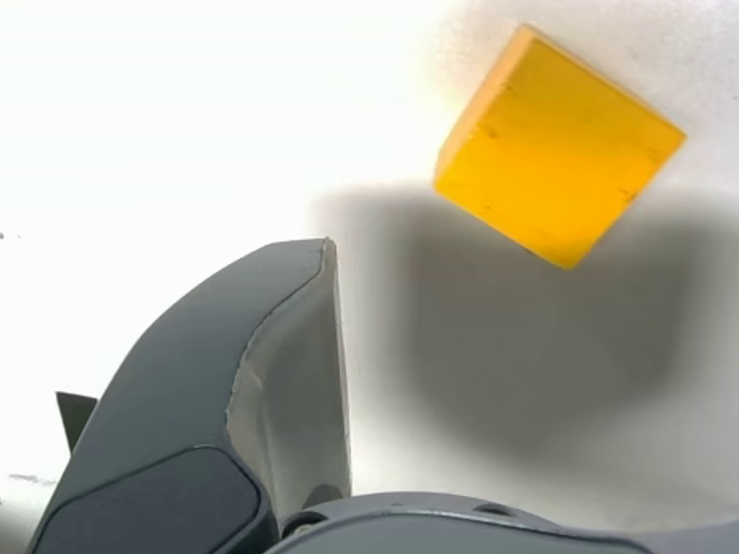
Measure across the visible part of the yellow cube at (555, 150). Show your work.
Physical size ≈ 4.0 cm
Edges: (501, 231), (604, 79)
Apparent size = √((604 − 501)² + (231 − 79)²) = 184 px
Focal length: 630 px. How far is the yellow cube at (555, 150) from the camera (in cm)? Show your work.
Depth = focal length × physical size ÷ apparent size = 630 × 4.0 ÷ 184 = 13.7 cm
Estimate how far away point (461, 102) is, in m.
0.179
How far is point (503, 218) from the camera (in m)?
0.152
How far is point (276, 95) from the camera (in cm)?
18.9
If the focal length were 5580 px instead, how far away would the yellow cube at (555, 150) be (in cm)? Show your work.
Depth = focal length × physical size ÷ apparent size = 5580 × 4.0 ÷ 184 = 121.3 cm
